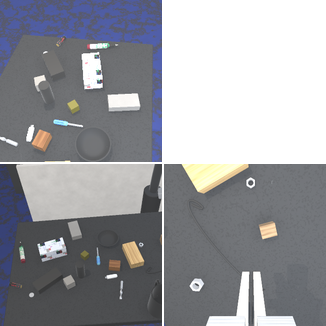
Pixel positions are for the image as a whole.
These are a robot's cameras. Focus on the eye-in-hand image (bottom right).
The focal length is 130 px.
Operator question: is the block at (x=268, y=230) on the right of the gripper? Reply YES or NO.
YES
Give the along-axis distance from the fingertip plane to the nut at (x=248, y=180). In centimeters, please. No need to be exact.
18
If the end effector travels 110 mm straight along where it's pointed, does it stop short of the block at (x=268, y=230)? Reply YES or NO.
YES
